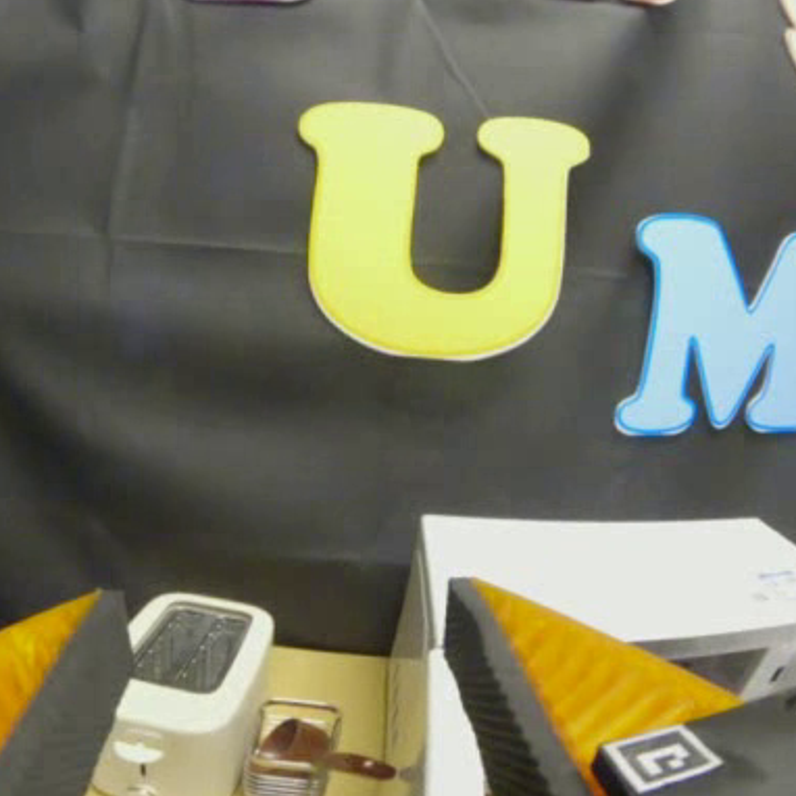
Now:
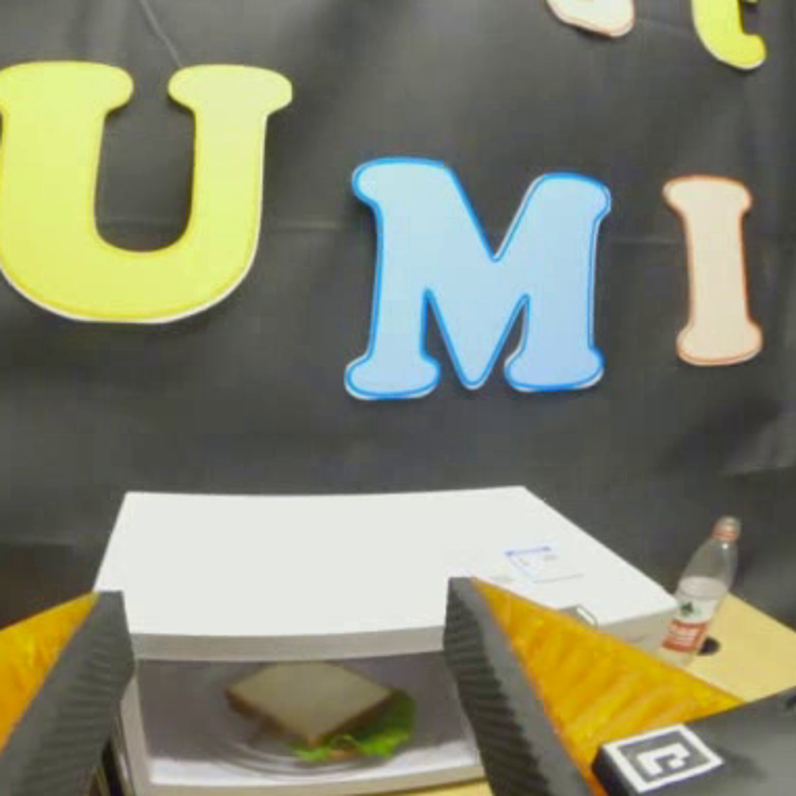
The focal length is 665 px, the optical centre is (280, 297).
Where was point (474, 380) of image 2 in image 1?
[721, 420]
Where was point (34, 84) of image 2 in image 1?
[348, 124]
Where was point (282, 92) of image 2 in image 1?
[581, 148]
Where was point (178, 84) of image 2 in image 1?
[486, 134]
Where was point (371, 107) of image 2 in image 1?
[650, 162]
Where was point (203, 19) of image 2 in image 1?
[499, 68]
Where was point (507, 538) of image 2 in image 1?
[757, 563]
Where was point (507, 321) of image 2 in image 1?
[754, 368]
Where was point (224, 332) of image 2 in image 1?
[515, 369]
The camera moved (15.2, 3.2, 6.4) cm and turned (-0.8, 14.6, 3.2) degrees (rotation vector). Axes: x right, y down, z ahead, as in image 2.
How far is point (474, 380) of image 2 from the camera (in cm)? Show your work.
In image 1: (721, 420)
Lens distortion: too large to triangulate
Depth ≈ 78.2 cm
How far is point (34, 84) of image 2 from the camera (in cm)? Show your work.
In image 1: (348, 124)
Lens distortion: too large to triangulate
Depth ≈ 69.2 cm
